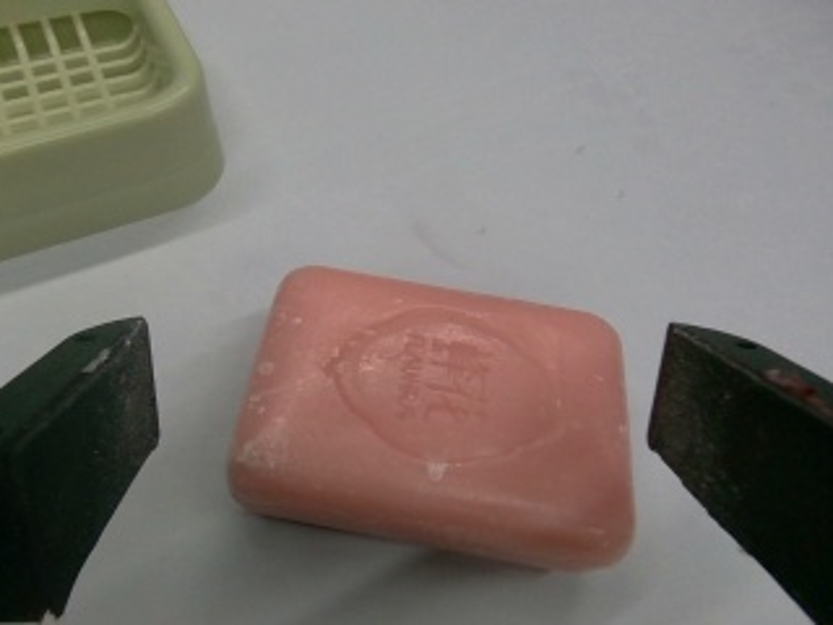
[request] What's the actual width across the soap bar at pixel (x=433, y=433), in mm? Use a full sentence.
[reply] Width-wise, the soap bar at pixel (x=433, y=433) comes in at 52 millimeters.
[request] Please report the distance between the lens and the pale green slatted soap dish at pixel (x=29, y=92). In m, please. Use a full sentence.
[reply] The camera sees the pale green slatted soap dish at pixel (x=29, y=92) at a depth of 0.171 meters.
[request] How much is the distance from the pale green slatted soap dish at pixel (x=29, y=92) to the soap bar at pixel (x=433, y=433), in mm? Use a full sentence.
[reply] The pale green slatted soap dish at pixel (x=29, y=92) and the soap bar at pixel (x=433, y=433) sit about 157 millimeters from each other.
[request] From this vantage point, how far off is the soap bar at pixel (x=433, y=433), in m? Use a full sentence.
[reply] In this image, the depth of the soap bar at pixel (x=433, y=433) is roughly 0.108 meters.
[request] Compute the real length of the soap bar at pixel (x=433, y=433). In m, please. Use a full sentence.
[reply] The longest side of the soap bar at pixel (x=433, y=433) is approximately 0.075 meters.
